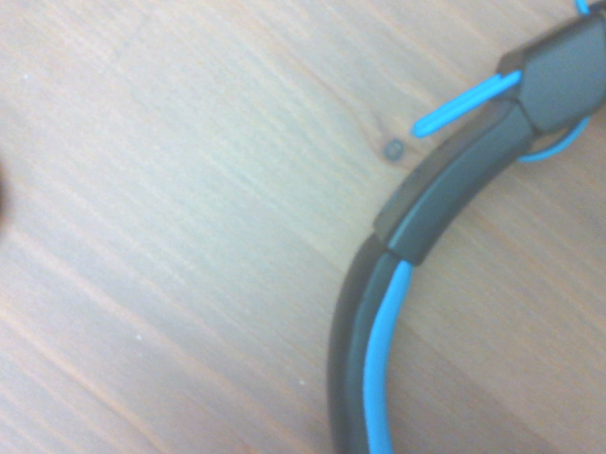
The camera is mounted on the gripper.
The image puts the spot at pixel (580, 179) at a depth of 154 mm.
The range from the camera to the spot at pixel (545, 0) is 151 mm.
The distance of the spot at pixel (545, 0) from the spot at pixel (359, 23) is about 43 mm.
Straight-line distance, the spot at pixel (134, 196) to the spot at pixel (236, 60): 39 mm.
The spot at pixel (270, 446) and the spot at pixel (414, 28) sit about 102 mm from each other.
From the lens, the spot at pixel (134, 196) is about 153 mm away.
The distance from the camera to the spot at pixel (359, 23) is 151 mm.
